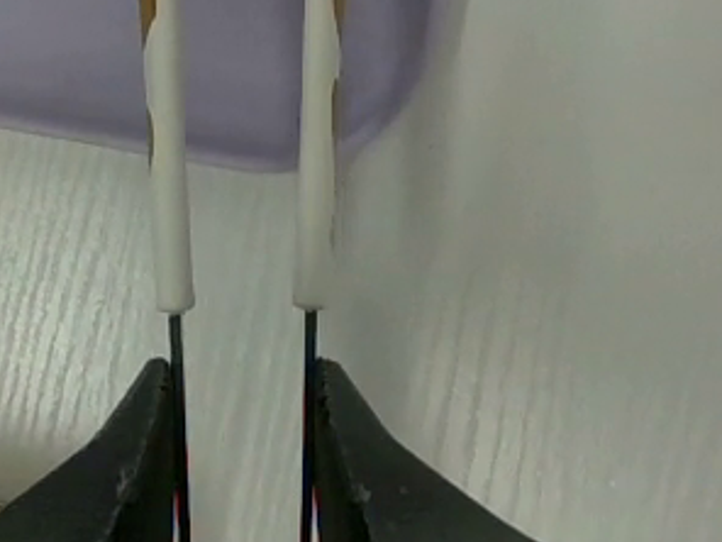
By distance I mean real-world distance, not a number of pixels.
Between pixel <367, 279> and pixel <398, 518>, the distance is 11.8 cm.
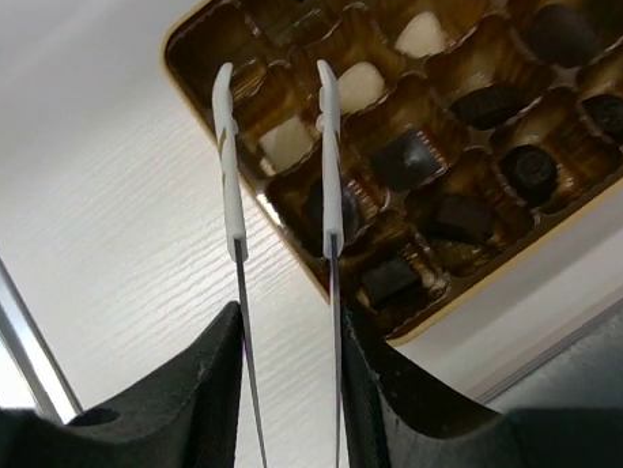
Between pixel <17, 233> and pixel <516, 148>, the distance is 28.0 cm.
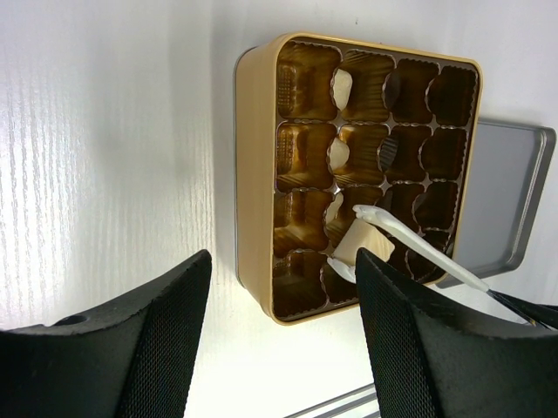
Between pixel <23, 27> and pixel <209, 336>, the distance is 22.3 cm.
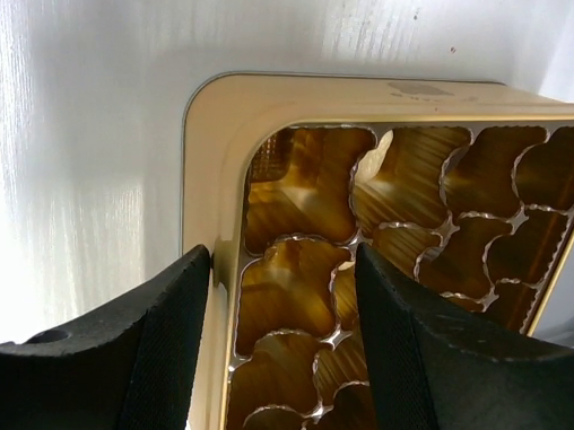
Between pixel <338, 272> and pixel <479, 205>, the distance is 7.4 cm.
